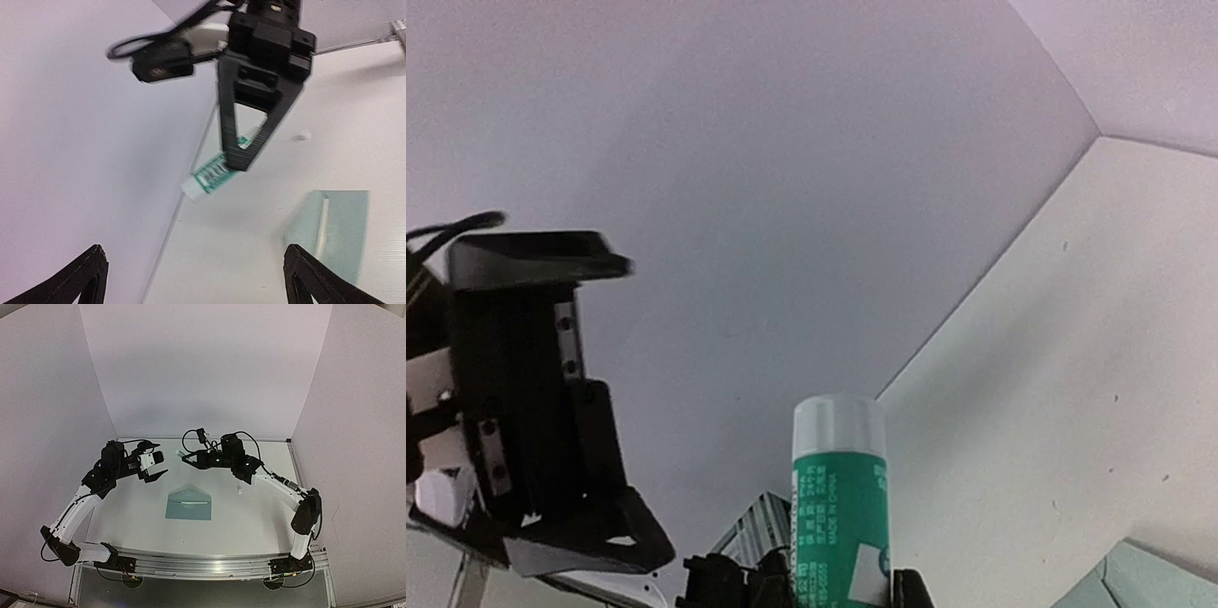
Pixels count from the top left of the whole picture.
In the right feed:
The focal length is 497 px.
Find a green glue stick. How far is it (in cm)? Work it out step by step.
Pixel: (839, 505)
Opposite edges: (791, 543), (890, 542)
Size in the image = √((890 - 791)² + (543 - 542)²) = 99 px
True size ≈ 1.9 cm
Distance from the camera = focal length × true size / size in the image = 497 × 1.9 / 99 = 9.5 cm
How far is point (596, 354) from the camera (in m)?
0.56
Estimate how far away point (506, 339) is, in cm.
16.7
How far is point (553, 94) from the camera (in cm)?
42.0
